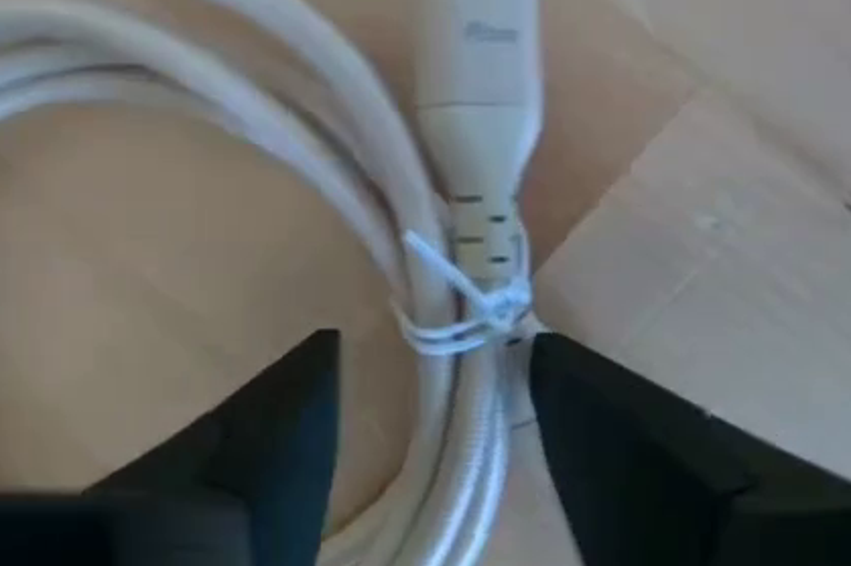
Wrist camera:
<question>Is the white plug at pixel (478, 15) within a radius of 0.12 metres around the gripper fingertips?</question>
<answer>Yes.</answer>
